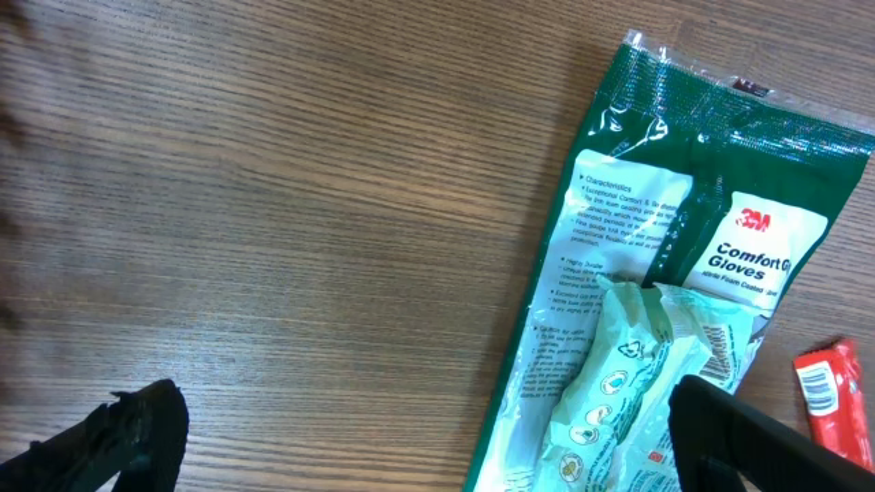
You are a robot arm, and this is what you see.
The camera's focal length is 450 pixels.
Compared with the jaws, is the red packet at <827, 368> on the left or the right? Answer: Right
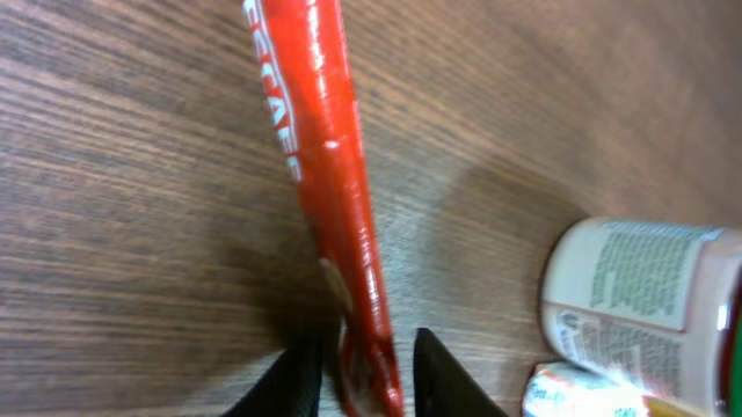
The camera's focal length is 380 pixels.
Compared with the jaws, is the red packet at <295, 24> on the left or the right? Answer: Left
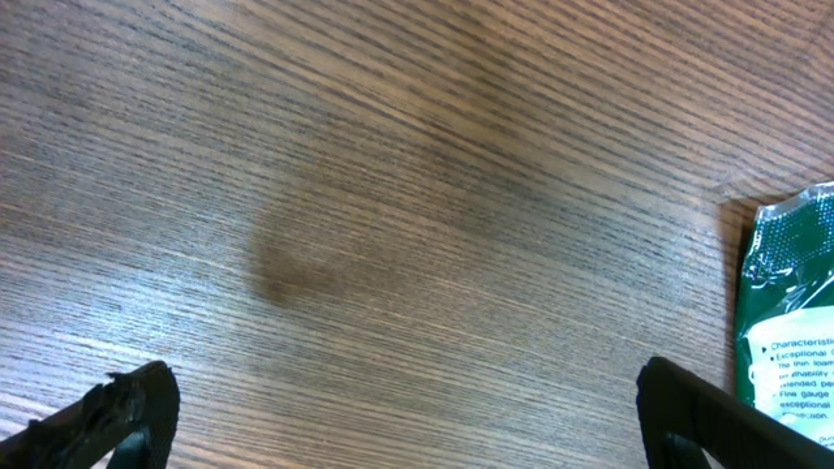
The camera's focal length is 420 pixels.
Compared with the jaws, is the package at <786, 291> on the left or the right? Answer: Right
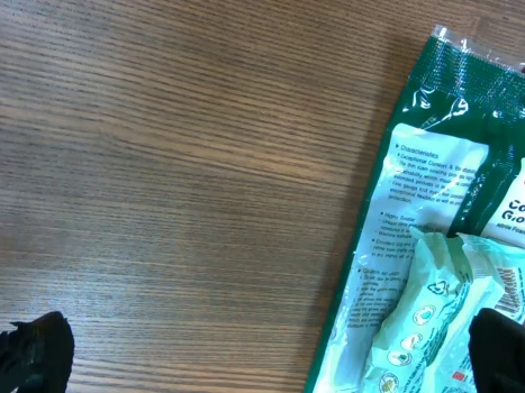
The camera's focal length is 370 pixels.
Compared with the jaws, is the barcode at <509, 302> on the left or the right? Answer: Right
